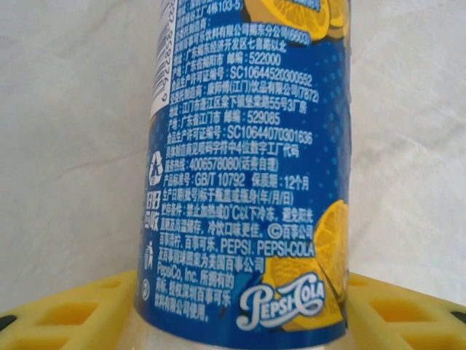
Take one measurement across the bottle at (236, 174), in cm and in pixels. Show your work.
True size ≈ 4.9 cm
Edges: (146, 172), (348, 177)
Apparent size = √((348 − 146)² + (177 − 172)²) = 202 px
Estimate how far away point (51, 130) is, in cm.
10.6
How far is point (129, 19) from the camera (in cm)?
11.5
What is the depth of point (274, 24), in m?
0.06
